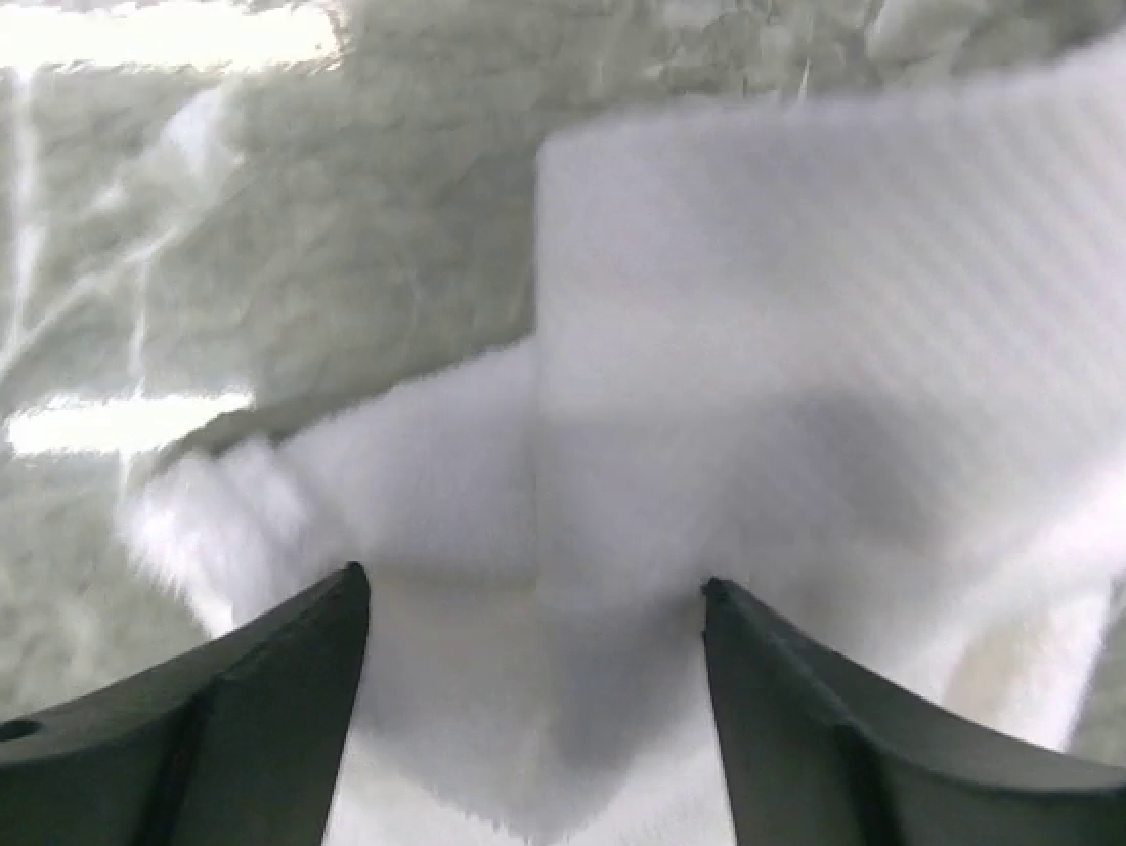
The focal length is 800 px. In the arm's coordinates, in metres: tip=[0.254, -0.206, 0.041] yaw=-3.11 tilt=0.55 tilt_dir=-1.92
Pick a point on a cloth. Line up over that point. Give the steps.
Cloth: pixel (871, 359)
Going straight down, the gripper lands at: (516, 544)
Gap right in the picture ~ 0.067 m
Gap up in the picture ~ 0.040 m
Picture right, in the arm's axes = (cos(yaw), sin(yaw)) = (cos(-3.11), sin(-3.11)) = (-1.000, -0.032)
Picture up, in the arm's axes = (-sin(yaw), cos(yaw)) = (0.032, -1.000)
Move = gap right * picture right + gap up * picture up = 0.067 * (-1.000, -0.032) + 0.040 * (0.032, -1.000) = (-0.066, -0.042) m
Goal = tip + move = (0.254, -0.206) + (-0.066, -0.042) = (0.188, -0.248) m
Distance to move = sqrt((-0.066)**2 + (-0.042)**2) = 0.078 m
Lined up before the move (within 0.02 m)? 0.078 >= 0.02, so no
